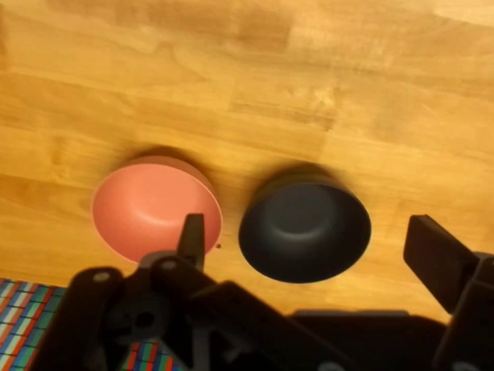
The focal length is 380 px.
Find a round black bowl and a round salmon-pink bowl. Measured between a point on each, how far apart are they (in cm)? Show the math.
Round black bowl: pixel (304, 234), depth ≈ 56.8 cm
Round salmon-pink bowl: pixel (153, 203), depth ≈ 54.9 cm
Gap across the image ≈ 22.9 cm
Depth gap = 56.8 - 54.9 = 1.9 cm
Distance = sqrt(gap across the image^2 + depth gap^2) = sqrt(22.9^2 + 1.9^2) = 23.0 cm
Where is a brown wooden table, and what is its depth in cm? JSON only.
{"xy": [109, 87], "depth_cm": 46.5}
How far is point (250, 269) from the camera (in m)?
0.616
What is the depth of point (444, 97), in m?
0.452
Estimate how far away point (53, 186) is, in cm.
54.6
